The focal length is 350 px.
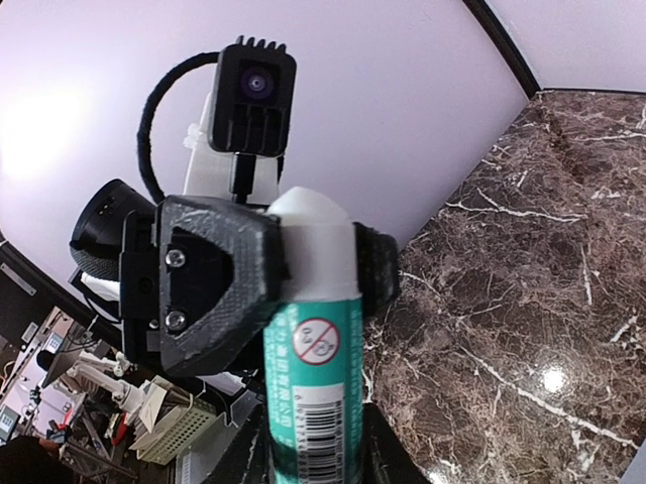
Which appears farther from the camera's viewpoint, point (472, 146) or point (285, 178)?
point (472, 146)

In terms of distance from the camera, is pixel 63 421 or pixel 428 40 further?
pixel 63 421

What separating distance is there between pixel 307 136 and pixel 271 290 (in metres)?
0.551

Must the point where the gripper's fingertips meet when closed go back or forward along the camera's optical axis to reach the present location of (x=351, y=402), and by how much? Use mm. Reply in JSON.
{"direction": "back", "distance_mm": 22}

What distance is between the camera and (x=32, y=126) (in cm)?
45.9

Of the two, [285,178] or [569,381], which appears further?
[285,178]

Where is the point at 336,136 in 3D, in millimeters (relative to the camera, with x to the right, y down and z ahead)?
(41, -188, 593)

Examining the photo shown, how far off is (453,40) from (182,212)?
699 mm

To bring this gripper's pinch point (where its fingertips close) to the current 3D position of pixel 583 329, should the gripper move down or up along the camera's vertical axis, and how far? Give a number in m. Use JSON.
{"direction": "down", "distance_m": 0.042}

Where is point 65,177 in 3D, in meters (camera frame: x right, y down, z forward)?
(-0.449, -0.117, 0.507)

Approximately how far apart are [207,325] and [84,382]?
3321 millimetres

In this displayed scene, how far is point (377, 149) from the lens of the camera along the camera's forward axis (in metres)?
0.616

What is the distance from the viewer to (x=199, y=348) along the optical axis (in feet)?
0.300

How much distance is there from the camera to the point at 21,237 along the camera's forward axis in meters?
0.516

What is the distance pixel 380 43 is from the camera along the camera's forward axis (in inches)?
21.78

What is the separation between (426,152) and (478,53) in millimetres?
258

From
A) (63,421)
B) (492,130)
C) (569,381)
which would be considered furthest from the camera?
(63,421)

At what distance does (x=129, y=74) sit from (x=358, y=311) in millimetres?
598

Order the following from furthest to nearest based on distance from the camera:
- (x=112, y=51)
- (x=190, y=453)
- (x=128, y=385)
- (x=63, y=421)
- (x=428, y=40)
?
(x=63, y=421) > (x=128, y=385) > (x=190, y=453) > (x=428, y=40) > (x=112, y=51)

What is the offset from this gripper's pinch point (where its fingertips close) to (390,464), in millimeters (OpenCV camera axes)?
(16, -5, -32)

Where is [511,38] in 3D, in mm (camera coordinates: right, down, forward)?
(427, -441, 574)

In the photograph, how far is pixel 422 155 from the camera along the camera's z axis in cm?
63.9

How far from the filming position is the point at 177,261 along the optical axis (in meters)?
0.113

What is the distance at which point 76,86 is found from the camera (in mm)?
460

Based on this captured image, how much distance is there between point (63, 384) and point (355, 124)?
329.2 centimetres

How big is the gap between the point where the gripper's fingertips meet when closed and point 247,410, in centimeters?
65.4

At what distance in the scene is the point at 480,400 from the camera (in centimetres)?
33.6
